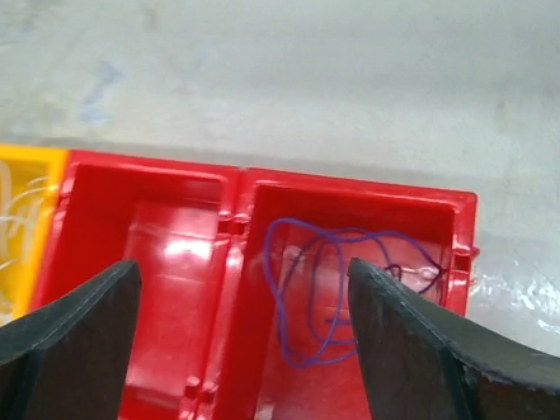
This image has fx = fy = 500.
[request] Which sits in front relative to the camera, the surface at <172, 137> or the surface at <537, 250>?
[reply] The surface at <537, 250> is closer to the camera.
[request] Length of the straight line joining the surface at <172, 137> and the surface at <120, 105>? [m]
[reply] Roughly 0.059 meters.
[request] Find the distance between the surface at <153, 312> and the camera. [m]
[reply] The depth is 0.354 meters.
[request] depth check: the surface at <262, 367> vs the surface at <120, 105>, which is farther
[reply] I think the surface at <120, 105>.
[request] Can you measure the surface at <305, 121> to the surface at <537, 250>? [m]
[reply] About 0.169 meters apart.
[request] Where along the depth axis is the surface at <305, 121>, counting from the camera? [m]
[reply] Looks like 0.358 meters.
